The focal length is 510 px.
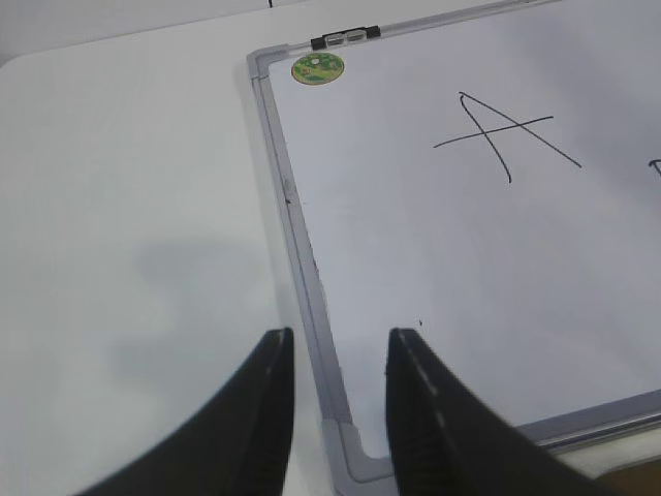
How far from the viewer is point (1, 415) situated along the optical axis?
31.7 cm

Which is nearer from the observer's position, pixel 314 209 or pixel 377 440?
pixel 377 440

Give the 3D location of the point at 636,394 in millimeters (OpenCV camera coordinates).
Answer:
(176, 94, 295)

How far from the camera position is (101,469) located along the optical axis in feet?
0.961

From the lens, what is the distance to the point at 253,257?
0.379 m

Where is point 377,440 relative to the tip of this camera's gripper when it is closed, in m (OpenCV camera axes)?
(0.024, 0.083, 0.170)

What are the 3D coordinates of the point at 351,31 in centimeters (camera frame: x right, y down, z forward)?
(2.3, -21.2, 54.3)

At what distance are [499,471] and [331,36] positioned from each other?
53.1 centimetres

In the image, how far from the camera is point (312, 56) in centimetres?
52.9

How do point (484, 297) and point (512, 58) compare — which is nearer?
point (484, 297)

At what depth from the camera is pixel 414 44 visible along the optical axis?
527 mm

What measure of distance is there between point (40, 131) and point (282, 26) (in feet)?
0.902

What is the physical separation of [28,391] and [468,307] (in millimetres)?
288

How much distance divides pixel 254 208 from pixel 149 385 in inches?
6.08

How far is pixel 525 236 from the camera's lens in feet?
1.210

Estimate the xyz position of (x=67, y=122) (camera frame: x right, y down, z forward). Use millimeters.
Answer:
(-255, -105, 497)

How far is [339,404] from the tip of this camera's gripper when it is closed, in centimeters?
19.6

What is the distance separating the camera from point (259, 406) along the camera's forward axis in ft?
0.271

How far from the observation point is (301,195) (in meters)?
0.411

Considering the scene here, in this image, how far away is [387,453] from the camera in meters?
0.285

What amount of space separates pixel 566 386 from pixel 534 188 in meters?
0.158

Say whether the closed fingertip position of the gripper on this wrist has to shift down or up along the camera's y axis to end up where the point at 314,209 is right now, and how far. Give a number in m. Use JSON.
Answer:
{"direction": "up", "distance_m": 0.053}

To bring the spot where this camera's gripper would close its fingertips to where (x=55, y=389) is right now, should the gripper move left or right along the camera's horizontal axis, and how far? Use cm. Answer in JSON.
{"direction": "left", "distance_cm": 17.8}

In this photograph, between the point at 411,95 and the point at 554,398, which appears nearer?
the point at 554,398

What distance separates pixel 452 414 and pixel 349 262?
0.936 feet
